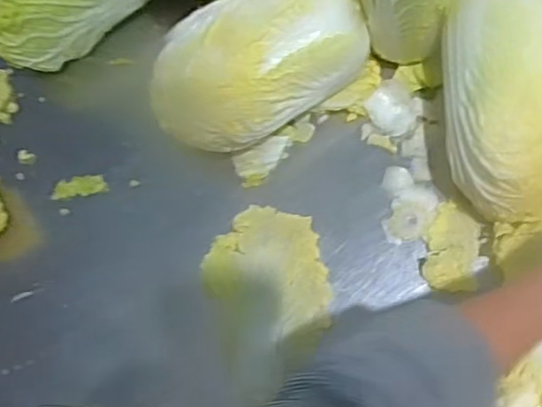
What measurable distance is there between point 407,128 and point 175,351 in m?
0.323

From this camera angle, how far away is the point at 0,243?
0.624m

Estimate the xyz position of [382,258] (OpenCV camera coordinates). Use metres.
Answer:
(0.109, 0.054, 0.541)

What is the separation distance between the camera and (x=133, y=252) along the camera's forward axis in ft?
1.988

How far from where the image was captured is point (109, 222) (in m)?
0.618

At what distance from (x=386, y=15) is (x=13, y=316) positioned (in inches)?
17.66

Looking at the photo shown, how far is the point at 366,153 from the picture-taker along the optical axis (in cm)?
57.4

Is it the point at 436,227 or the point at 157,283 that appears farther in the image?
the point at 157,283

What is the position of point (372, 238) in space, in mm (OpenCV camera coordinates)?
(100, 35, 549)

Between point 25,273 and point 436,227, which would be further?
point 25,273

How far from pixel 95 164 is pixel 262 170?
0.566ft

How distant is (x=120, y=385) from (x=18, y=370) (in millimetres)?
105

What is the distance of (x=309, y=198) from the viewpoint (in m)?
0.579

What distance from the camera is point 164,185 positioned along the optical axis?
0.619 meters

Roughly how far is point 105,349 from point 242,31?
318 mm

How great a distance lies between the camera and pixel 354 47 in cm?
53.8

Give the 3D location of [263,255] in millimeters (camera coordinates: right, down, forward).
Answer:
(-5, 52, 559)

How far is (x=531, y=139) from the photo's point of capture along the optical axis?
439 millimetres

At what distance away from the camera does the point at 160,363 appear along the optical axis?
0.580 metres

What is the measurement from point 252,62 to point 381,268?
0.697 ft
